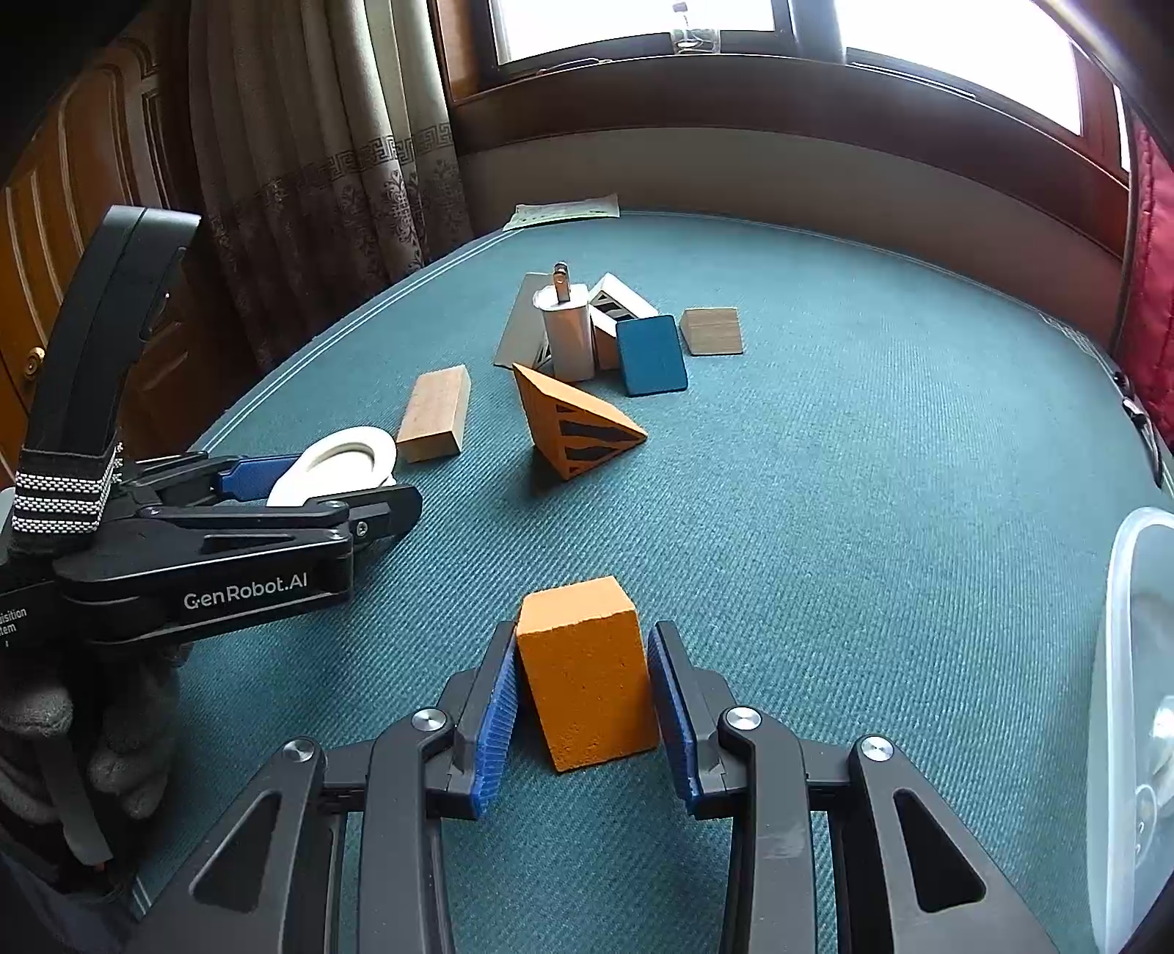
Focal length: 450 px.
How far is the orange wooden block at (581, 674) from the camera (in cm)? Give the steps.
Actual span ≈ 2.9 cm
Edges: (529, 686), (645, 660)
Span in the image = √((645 − 529)² + (686 − 660)²) = 119 px
Depth = focal length × actual span ÷ span in the image = 450 × 2.9 ÷ 119 = 11.0 cm
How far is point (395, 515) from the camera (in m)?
0.161
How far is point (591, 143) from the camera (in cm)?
49.2
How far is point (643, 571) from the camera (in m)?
0.148
